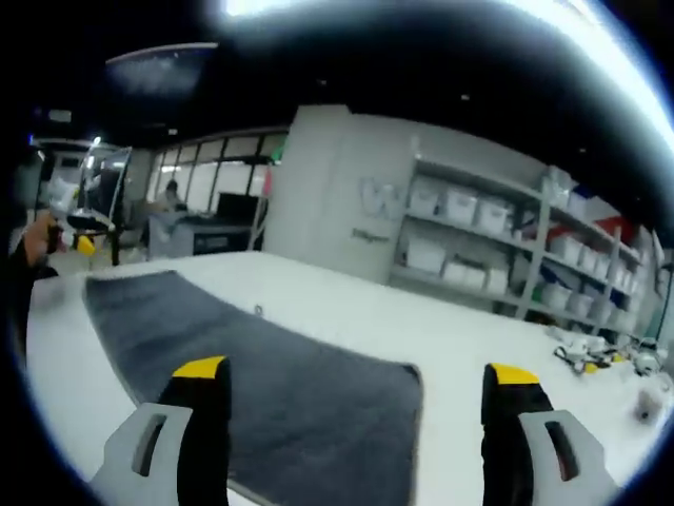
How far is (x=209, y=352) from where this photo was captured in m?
0.270

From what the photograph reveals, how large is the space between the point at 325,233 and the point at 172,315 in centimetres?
251.7

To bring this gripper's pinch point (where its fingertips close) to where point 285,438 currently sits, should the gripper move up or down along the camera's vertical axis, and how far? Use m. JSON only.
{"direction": "down", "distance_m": 0.129}

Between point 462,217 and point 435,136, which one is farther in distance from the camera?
point 435,136

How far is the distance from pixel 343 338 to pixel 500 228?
1987 millimetres

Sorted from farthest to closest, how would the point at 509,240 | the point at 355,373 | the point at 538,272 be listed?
the point at 538,272
the point at 509,240
the point at 355,373

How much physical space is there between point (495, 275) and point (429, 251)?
81.1 centimetres

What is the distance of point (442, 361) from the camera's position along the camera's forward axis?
1.399ft

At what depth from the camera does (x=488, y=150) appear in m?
2.204

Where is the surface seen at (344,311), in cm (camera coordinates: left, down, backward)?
(1.9, 13.3, -61.3)

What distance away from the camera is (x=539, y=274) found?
215.5 cm

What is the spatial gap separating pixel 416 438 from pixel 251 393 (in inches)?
8.22

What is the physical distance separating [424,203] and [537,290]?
182.7cm

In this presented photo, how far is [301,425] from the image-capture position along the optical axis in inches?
7.89

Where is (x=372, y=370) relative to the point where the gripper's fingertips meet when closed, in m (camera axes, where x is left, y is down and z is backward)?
(-0.024, 0.126, -0.221)

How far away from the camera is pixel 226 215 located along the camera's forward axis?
3.495m

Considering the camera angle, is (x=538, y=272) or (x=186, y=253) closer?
(x=186, y=253)

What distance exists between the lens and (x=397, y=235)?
2.015 m

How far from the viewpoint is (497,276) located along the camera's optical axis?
2.049 meters

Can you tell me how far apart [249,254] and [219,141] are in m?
4.402

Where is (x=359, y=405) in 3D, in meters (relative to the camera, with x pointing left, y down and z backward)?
(-0.010, 0.188, -0.254)

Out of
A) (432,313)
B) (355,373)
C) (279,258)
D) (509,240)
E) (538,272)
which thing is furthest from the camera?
(538,272)

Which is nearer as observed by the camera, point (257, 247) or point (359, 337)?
point (359, 337)

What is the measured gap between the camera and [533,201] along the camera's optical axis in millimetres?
1791

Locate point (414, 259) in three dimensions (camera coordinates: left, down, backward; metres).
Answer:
(-0.643, -0.038, -2.240)

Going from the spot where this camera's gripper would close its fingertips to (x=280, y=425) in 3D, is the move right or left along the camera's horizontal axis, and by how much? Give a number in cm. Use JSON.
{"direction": "left", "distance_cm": 9.0}

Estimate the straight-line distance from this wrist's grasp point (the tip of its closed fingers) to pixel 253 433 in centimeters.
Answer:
17.3
